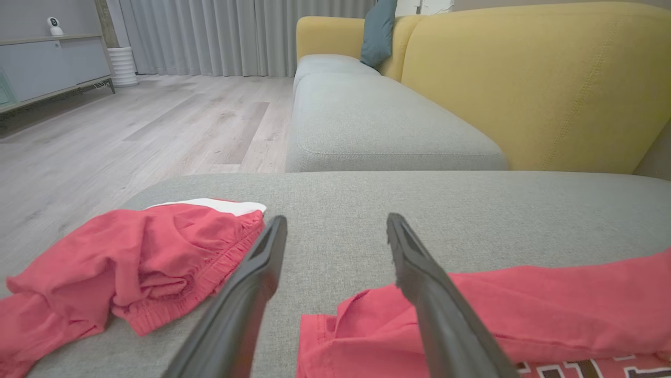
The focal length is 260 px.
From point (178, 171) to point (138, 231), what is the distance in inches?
44.22

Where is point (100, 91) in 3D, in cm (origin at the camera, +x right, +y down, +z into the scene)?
(-231.2, -107.8, 240.5)

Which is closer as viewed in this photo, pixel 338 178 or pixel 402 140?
pixel 338 178

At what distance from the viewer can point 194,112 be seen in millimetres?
1931

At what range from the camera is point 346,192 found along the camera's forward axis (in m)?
0.364

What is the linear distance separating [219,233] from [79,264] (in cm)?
9.4

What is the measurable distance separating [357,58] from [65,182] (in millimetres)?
2471

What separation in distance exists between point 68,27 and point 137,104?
109.4cm

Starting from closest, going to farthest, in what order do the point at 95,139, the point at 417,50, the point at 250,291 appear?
the point at 250,291, the point at 417,50, the point at 95,139

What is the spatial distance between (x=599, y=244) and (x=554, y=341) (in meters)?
0.190

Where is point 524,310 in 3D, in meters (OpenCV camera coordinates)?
(0.136, 0.079, 0.180)

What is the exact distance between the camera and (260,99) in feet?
7.705

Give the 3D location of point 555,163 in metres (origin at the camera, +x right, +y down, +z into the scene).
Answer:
(0.530, -0.091, 0.600)

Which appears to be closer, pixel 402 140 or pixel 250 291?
pixel 250 291

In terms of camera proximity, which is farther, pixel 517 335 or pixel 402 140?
pixel 402 140

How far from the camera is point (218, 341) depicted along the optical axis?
0.057 meters

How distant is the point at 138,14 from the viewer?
9.527 ft

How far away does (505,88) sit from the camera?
2.305ft

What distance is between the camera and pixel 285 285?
8.87 inches

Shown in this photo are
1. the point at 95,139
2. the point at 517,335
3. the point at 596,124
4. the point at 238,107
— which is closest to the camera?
the point at 517,335

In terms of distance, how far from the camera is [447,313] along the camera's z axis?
0.210 ft

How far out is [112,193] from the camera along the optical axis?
99.0 centimetres

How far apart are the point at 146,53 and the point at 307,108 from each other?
3.608 meters
